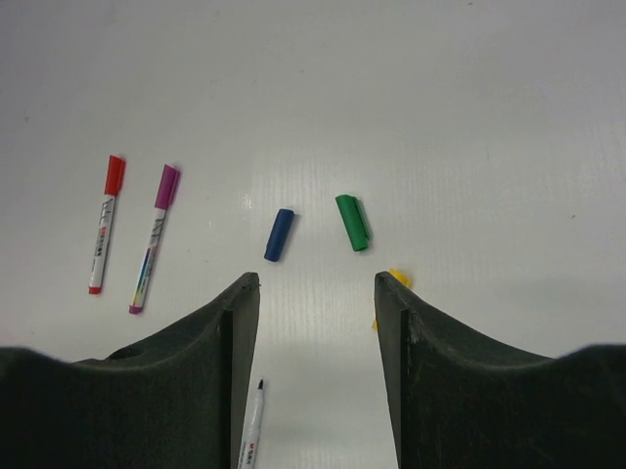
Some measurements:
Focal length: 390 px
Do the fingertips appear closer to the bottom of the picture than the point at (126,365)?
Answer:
No.
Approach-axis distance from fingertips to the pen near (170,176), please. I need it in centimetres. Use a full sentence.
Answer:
For the fingertips to be even with the pen near (170,176), the arm must advance 18.6 cm.
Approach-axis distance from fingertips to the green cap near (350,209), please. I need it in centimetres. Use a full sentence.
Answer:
For the fingertips to be even with the green cap near (350,209), the arm must advance 10.5 cm.
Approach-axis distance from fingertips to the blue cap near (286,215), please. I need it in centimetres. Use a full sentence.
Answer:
For the fingertips to be even with the blue cap near (286,215), the arm must advance 11.7 cm.
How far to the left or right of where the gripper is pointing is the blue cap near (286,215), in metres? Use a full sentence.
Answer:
To be in line with the blue cap near (286,215), the fingertips should slide 0.024 m to the left.
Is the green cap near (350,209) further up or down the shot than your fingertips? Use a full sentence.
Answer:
The green cap near (350,209) is further up in the shot.
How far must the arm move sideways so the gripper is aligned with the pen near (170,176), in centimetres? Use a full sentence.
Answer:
Relative to the jaws, the side-to-side position of the pen near (170,176) is 13.6 cm to the left.
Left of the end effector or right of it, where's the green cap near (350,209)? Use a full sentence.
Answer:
To grasp the green cap near (350,209), the jaws have to slide right.
